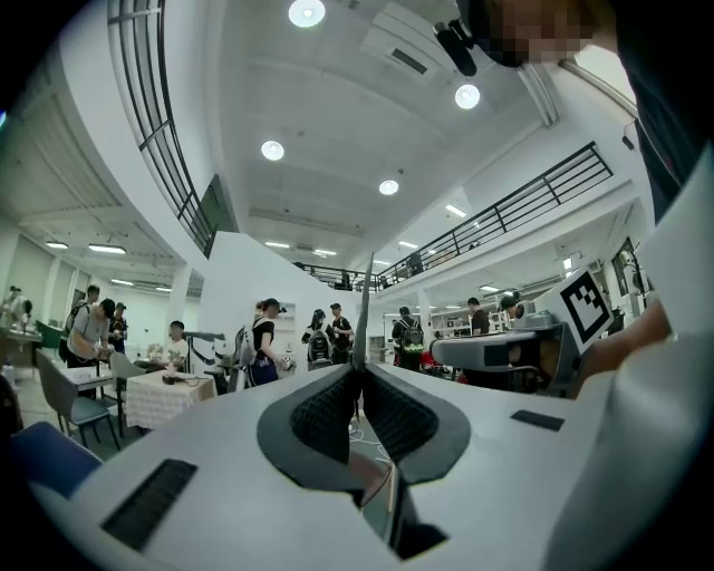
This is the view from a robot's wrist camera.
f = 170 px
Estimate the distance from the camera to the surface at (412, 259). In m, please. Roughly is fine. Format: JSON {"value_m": 6.2}
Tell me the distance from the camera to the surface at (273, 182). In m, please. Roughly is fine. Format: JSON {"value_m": 5.3}
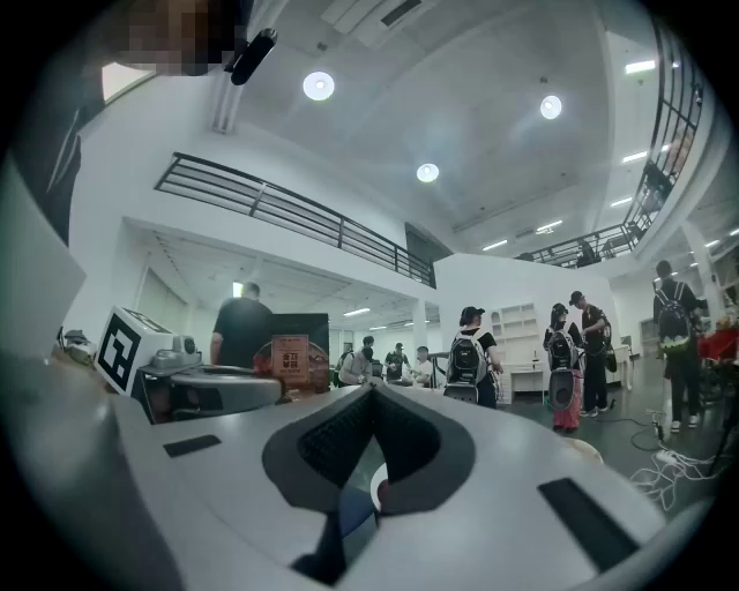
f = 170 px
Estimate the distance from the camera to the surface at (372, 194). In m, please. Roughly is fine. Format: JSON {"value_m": 4.4}
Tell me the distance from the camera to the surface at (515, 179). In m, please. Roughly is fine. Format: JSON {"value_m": 4.4}
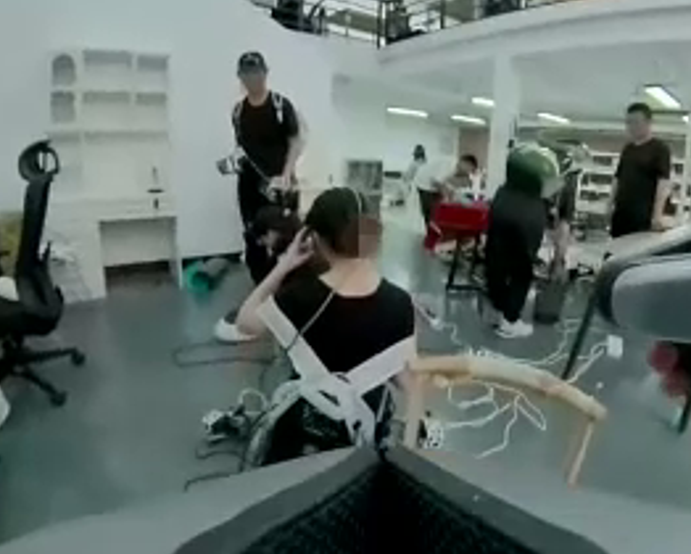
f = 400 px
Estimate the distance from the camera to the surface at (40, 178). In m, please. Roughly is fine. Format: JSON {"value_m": 1.6}
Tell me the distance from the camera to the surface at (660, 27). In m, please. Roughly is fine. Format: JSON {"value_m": 2.7}
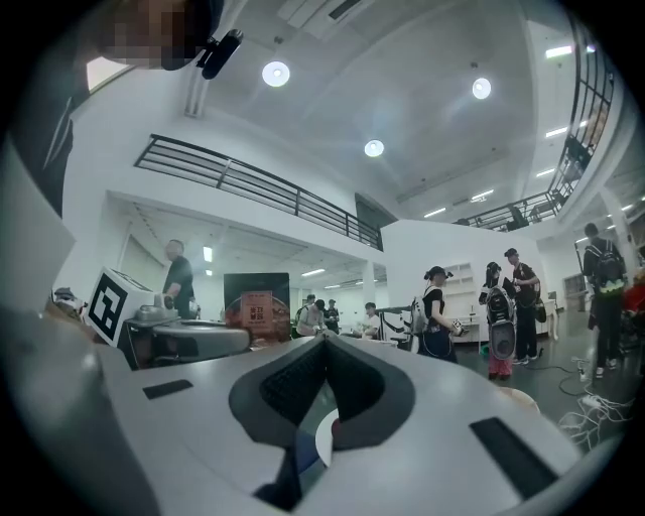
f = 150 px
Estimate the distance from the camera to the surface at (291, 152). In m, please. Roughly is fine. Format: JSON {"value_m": 3.7}
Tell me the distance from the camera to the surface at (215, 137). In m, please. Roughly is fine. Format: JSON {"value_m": 2.4}
